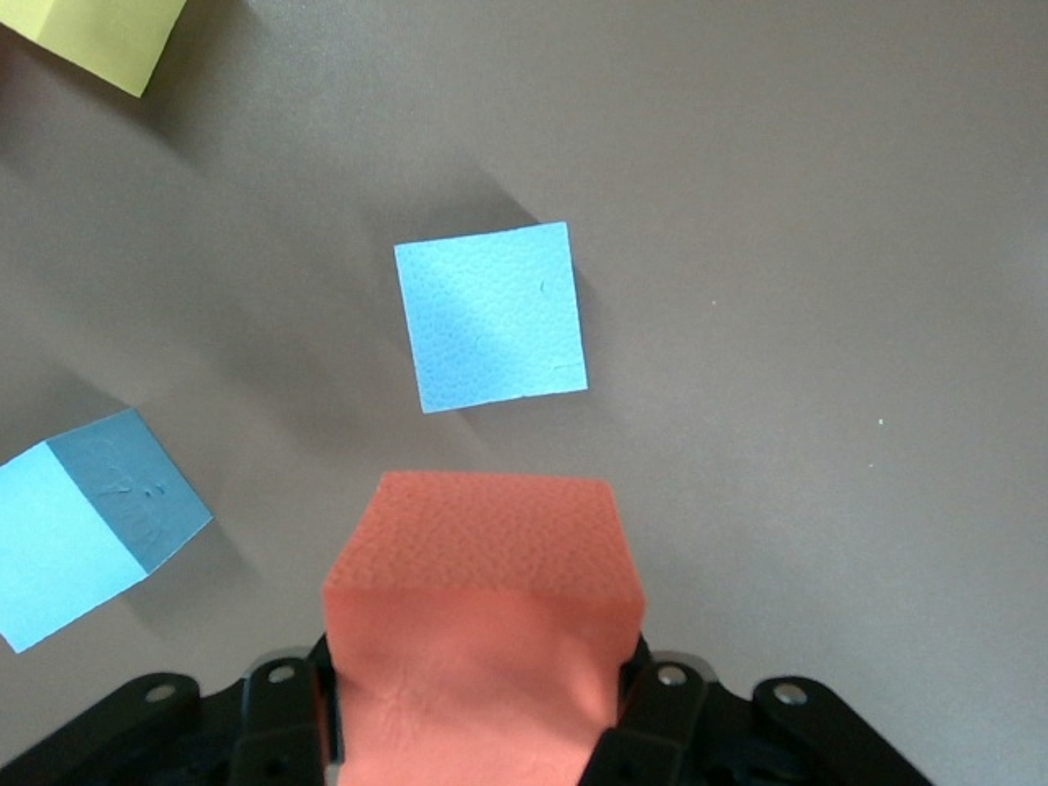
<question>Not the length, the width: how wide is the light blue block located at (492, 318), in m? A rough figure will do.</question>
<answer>0.06m</answer>
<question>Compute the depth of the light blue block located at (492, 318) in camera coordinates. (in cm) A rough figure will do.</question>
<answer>Close to 22cm.</answer>
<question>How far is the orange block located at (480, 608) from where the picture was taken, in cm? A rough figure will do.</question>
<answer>Looks like 12cm.</answer>
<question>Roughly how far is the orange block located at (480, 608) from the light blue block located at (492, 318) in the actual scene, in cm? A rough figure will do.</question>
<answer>My estimate is 12cm.</answer>
